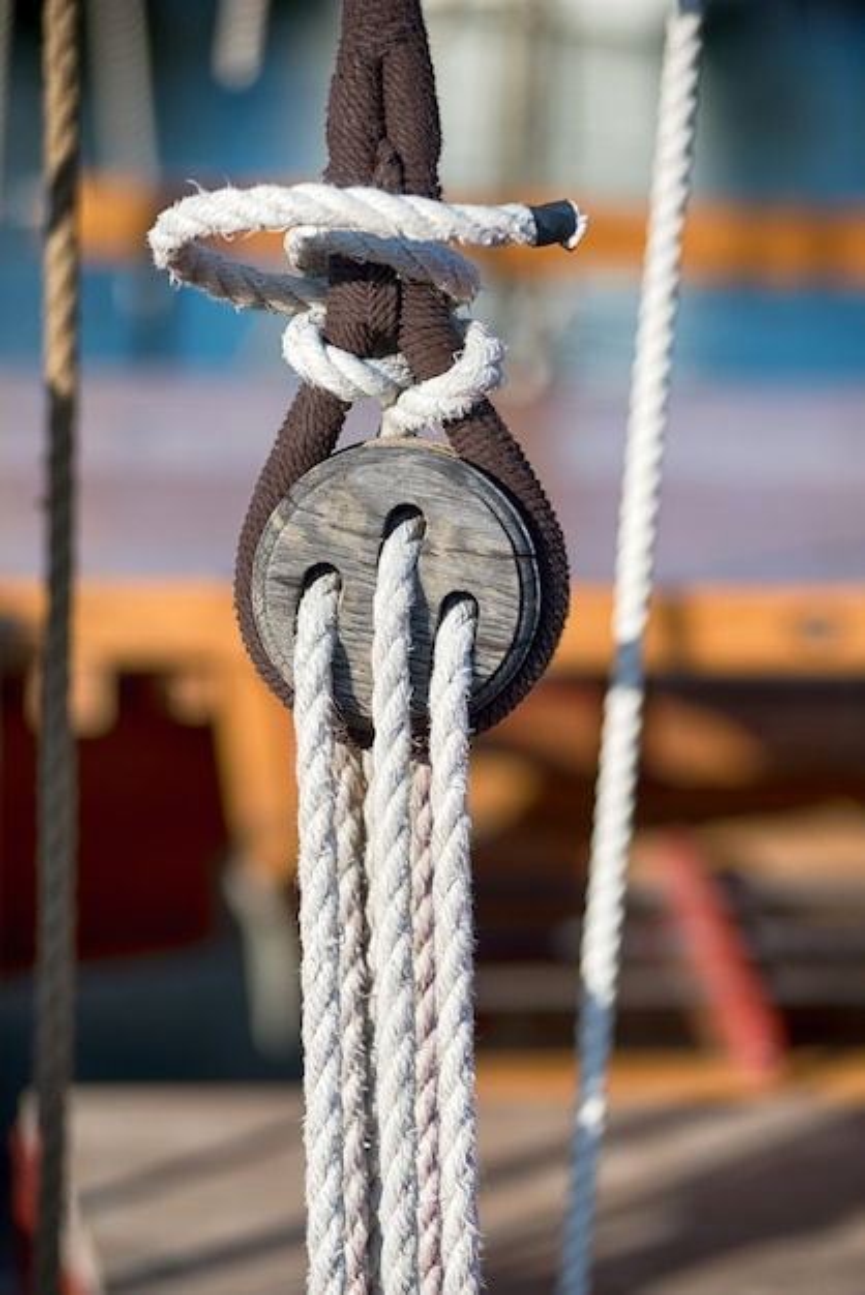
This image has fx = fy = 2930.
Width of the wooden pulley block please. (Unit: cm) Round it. 10 cm.
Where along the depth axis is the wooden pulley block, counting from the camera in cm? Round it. 104 cm.
